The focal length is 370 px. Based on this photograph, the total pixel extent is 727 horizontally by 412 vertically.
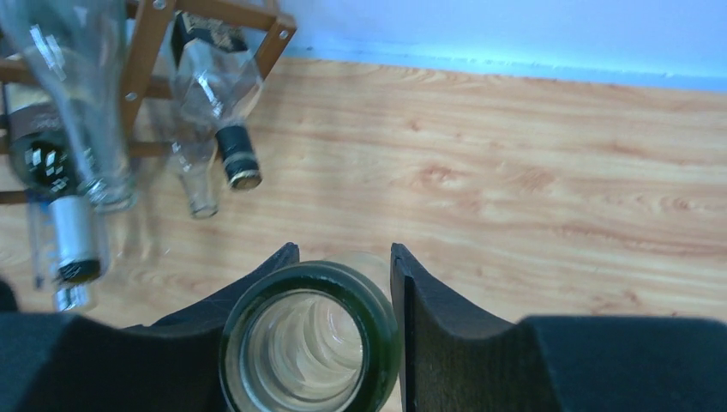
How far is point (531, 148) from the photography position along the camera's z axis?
447 millimetres

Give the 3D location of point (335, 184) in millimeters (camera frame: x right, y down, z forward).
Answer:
(-30, -23, 460)

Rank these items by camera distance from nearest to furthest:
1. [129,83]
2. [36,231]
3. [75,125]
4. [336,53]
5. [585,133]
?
[75,125], [129,83], [36,231], [585,133], [336,53]

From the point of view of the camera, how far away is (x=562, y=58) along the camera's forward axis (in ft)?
1.55

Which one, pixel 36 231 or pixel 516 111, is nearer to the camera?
pixel 36 231

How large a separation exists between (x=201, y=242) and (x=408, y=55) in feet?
1.20

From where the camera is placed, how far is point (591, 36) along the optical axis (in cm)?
43.2

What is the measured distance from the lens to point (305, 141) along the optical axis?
0.48m

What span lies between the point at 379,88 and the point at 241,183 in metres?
0.26

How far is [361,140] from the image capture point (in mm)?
473

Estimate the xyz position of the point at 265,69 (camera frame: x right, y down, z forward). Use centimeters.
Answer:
(-9.4, -13.4, 36.6)

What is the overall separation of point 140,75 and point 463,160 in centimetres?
35.0

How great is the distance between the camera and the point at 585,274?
1.313 feet

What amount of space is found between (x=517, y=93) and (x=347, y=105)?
0.22m

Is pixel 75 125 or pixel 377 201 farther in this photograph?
pixel 377 201

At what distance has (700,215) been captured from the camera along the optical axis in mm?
405

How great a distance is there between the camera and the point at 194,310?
0.266 ft
